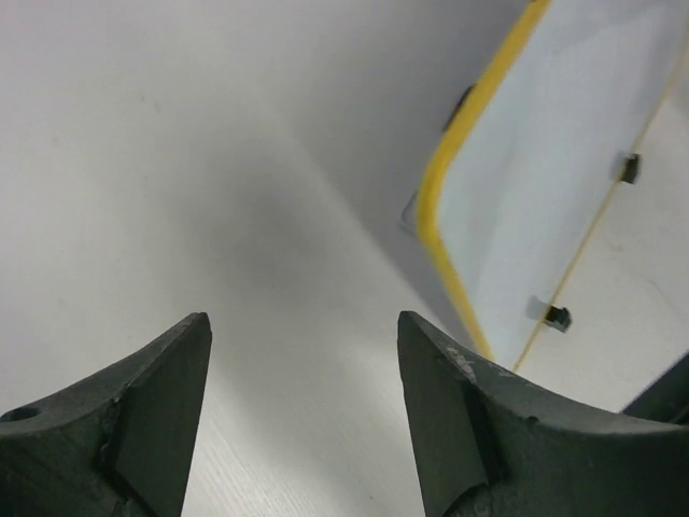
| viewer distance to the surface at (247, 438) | 35.9 centimetres. |
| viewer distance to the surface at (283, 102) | 41.4 centimetres. |
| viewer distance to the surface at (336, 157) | 41.4 centimetres. |
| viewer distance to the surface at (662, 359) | 44.7 centimetres. |
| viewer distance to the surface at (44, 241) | 35.1 centimetres. |
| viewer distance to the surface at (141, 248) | 36.5 centimetres. |
